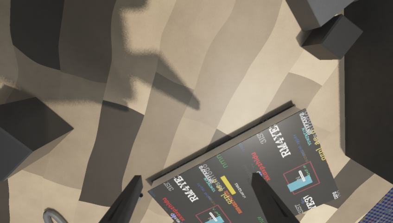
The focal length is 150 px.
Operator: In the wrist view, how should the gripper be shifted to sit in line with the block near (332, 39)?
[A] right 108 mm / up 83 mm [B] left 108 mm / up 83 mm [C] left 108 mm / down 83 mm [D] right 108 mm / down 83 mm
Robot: A
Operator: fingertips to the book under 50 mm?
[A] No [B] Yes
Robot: A
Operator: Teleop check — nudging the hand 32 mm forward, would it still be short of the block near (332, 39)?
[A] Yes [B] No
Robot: A
